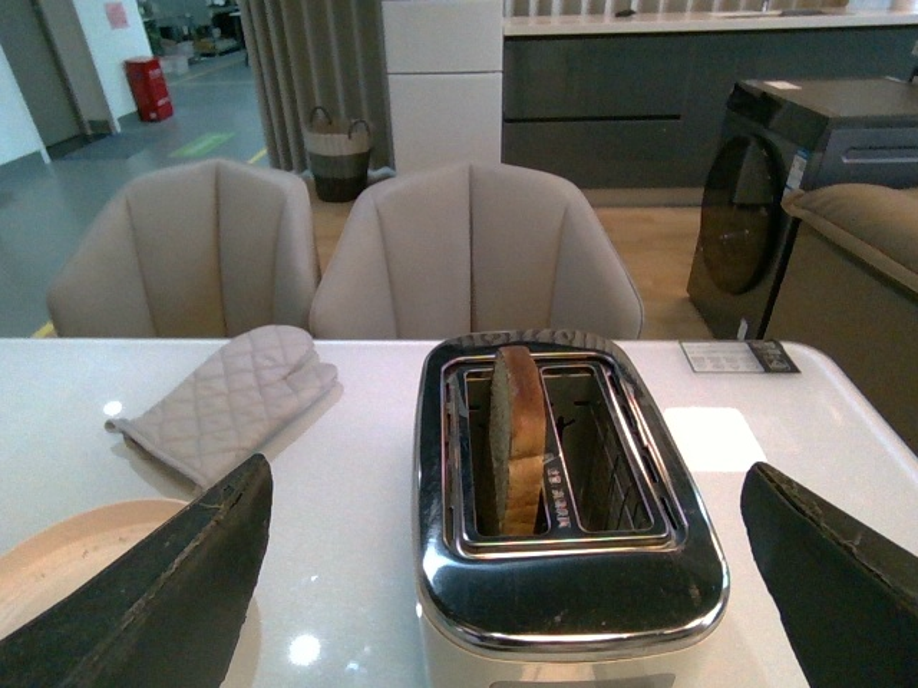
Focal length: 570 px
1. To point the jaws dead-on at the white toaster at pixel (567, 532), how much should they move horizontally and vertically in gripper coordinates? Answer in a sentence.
The gripper should go 1.8 inches to the right and 6.0 inches down.
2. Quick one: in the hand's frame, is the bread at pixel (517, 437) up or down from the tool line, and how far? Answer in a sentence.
The up/down offset of the bread at pixel (517, 437) from the tool axis, in the gripper's own frame, is 4.8 inches down.
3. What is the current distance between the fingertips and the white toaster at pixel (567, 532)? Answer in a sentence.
I estimate 8.0 inches.
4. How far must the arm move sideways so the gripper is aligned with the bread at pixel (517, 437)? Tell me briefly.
0.9 inches to the right, more or less.
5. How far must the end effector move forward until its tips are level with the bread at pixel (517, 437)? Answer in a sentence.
It's 6.4 inches.
